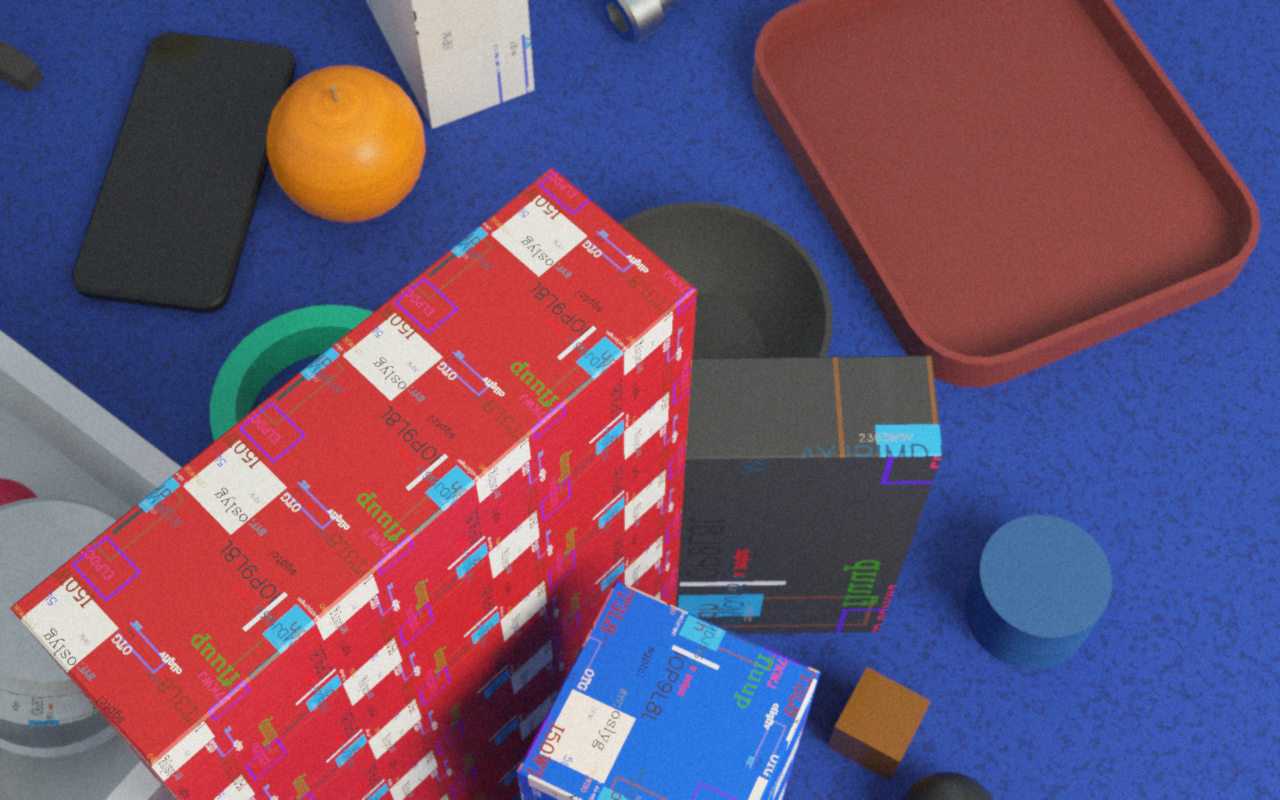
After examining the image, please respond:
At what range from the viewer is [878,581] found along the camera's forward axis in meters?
0.706

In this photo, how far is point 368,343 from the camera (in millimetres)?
488

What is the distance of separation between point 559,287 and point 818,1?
17.20 inches

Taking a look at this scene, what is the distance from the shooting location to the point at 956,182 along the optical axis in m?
0.860

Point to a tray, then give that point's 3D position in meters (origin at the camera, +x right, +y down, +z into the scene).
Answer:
[1003, 173], at (0.174, -0.109, 0.862)

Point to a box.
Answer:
(803,489)

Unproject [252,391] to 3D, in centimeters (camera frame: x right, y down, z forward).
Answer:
(-17.3, -0.4, 80.1)

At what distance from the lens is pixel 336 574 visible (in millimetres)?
457

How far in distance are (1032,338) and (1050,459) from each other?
60 mm

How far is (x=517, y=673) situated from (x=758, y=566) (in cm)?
12.0

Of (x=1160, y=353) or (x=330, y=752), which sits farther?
(x=1160, y=353)

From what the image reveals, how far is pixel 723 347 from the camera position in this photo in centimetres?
81.6

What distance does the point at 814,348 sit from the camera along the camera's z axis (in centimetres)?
78.8

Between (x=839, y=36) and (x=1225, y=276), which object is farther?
(x=839, y=36)

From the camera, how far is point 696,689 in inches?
21.32

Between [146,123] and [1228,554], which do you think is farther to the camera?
[146,123]

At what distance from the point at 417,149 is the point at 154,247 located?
0.432ft

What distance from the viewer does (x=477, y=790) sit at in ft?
2.216

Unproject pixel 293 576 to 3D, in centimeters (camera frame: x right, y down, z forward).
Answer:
(-8.8, 4.5, 45.7)
